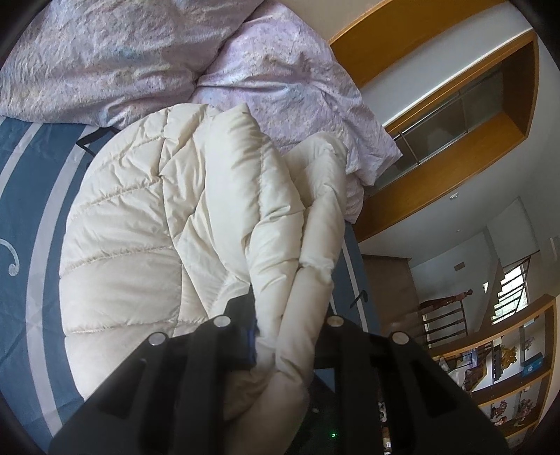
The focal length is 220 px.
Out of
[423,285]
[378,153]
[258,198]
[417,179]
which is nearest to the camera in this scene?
[258,198]

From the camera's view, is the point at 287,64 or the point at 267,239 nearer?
the point at 267,239

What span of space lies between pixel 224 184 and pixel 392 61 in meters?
0.575

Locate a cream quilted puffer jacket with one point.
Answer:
(140, 245)

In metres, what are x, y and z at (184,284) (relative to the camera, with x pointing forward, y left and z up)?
(0.149, 0.072, -0.043)

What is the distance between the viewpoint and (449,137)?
1075 mm

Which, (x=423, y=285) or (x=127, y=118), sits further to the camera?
(x=423, y=285)

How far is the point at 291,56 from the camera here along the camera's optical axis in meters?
0.273

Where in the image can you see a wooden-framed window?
(455,116)

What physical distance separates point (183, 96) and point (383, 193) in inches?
63.40

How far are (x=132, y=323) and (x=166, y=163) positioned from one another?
13.5 cm

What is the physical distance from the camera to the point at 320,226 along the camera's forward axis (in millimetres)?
94

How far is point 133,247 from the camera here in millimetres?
144

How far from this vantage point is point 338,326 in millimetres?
74

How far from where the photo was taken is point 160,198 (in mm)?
157

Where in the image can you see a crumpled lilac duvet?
[158,53]

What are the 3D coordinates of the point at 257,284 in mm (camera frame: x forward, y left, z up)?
(86, 9, -23)

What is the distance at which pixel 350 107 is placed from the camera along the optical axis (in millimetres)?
377

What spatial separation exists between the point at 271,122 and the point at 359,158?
235mm

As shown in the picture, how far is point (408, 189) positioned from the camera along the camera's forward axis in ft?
4.606
